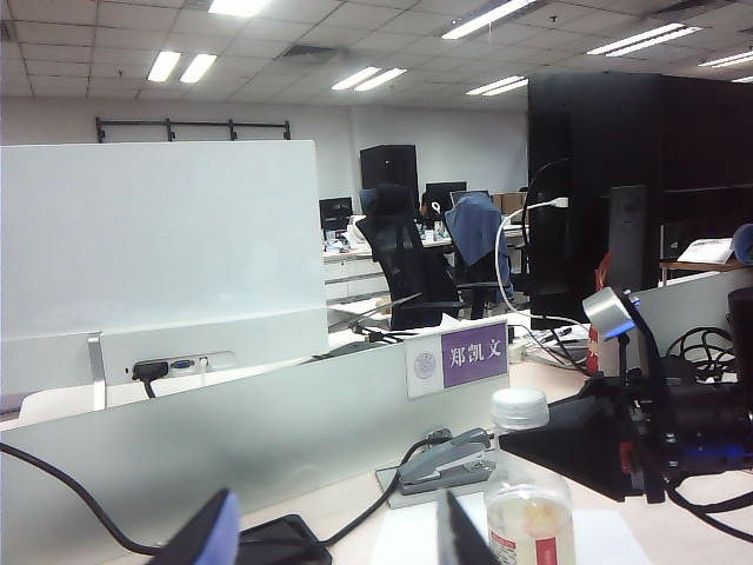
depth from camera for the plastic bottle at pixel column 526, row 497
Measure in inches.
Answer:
15
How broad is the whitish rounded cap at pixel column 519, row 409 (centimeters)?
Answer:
4
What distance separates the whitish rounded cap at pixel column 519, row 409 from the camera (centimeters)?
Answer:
39
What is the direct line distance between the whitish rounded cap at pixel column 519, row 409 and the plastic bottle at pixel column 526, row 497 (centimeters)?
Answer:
6
